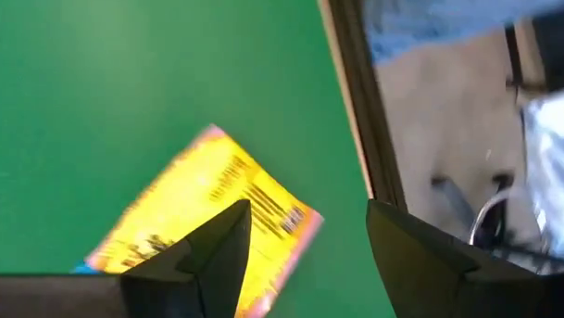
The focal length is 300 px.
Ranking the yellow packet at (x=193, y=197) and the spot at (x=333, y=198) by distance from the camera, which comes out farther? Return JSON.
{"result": "spot at (x=333, y=198)"}
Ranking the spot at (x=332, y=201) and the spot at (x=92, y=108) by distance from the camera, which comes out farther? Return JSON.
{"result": "spot at (x=332, y=201)"}
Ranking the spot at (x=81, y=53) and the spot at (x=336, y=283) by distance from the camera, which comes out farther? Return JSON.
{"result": "spot at (x=336, y=283)"}
